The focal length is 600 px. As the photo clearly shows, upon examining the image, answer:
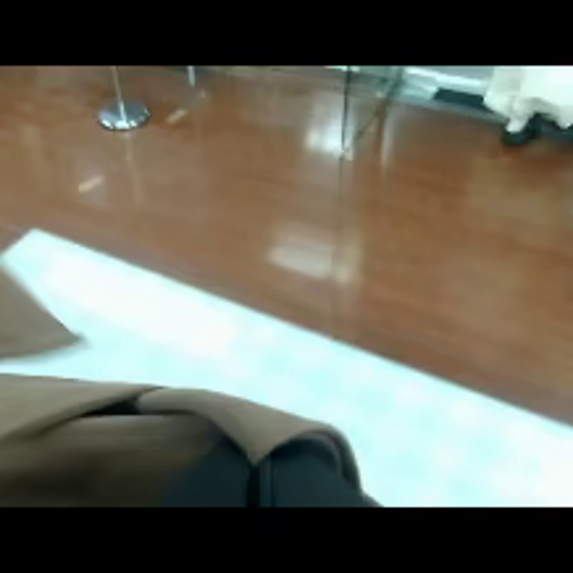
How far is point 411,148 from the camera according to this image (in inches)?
82.78

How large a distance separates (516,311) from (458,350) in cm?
20.8

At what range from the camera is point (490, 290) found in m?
1.60

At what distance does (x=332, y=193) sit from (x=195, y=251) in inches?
19.26

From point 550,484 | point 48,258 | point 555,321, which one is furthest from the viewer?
point 555,321

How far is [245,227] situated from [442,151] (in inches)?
29.67

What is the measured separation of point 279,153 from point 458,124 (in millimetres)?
645

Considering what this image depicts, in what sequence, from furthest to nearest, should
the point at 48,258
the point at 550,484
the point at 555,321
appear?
the point at 555,321 → the point at 48,258 → the point at 550,484

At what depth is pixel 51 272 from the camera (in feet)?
3.27

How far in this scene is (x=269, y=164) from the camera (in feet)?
6.73

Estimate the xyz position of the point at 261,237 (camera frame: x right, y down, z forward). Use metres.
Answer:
(-0.074, -0.142, 1.776)

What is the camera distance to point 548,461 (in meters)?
0.75

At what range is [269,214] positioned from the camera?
6.091ft

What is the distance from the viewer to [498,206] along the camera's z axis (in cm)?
185.7

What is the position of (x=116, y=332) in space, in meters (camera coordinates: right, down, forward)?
(-0.257, 0.070, 0.898)

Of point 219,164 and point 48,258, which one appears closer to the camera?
point 48,258

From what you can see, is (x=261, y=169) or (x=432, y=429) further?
(x=261, y=169)

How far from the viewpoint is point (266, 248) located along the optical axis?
1.74 metres

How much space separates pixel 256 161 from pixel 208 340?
1.28 metres

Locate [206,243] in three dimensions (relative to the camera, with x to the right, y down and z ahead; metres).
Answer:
(-0.234, -0.127, 1.758)

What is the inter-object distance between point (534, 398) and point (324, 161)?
3.465 feet

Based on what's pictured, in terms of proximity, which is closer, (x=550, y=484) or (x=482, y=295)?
(x=550, y=484)

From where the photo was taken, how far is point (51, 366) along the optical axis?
85.0 centimetres
